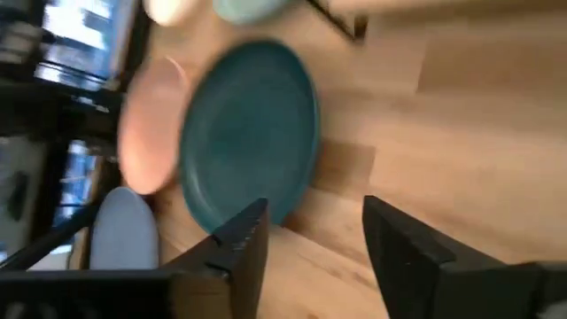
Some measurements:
would 50 centimetres of forward travel leave the gripper short of the dark teal plate seen at (252, 124)
Not visible? Then just say 'null'.

No.

